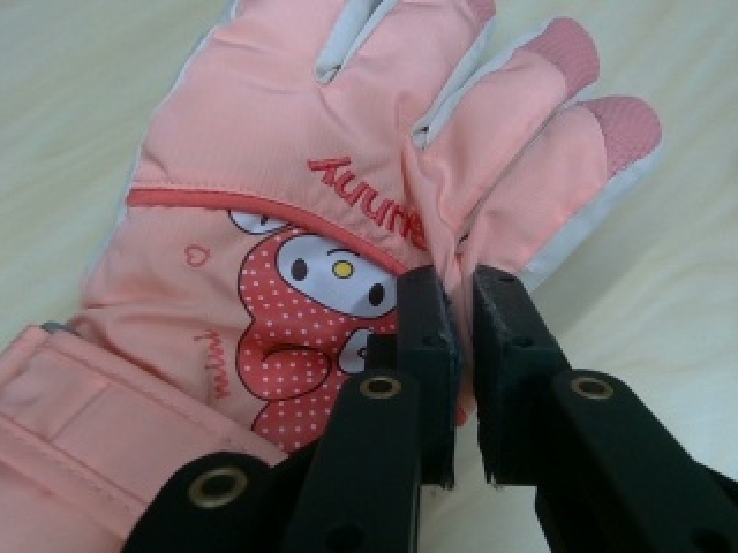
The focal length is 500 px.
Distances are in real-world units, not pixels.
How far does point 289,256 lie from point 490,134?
5.8 cm

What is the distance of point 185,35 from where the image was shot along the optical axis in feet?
0.586

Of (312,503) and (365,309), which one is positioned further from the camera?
(365,309)

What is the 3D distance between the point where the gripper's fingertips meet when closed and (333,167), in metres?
0.054

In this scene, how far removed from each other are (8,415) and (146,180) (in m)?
0.064

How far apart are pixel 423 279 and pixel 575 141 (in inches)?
1.88

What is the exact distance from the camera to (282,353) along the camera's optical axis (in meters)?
0.115

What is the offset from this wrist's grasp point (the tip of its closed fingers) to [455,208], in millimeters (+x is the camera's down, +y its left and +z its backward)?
(-24, -2, -10)

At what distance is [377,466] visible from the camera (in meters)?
0.056

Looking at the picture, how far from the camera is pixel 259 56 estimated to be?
0.503ft

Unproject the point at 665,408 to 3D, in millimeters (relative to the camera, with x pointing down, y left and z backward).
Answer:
(35, -78, -124)

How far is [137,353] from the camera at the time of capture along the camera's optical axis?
113 mm

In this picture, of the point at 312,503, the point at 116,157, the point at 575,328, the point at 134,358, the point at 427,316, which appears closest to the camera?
the point at 312,503

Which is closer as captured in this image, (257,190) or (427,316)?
(427,316)

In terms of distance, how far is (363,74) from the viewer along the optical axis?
15.1 centimetres

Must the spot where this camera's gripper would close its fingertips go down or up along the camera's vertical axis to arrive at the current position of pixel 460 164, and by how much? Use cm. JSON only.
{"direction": "up", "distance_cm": 3.6}

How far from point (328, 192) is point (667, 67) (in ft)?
0.414

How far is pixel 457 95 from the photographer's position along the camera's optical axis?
0.147 meters

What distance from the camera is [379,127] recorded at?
0.145 metres

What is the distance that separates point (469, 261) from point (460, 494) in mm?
57

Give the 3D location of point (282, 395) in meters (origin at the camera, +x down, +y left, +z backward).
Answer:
(0.026, 0.018, -0.111)

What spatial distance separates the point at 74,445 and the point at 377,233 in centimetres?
7.7

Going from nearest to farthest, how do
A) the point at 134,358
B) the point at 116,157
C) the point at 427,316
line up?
the point at 427,316
the point at 134,358
the point at 116,157

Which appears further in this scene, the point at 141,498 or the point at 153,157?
the point at 153,157

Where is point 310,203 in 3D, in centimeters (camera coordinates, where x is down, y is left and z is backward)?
(-1.9, 1.5, -13.3)

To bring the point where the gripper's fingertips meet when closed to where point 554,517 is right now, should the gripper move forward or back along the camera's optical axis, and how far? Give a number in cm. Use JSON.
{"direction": "back", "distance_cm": 4.3}

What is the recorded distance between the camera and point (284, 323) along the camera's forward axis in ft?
0.380
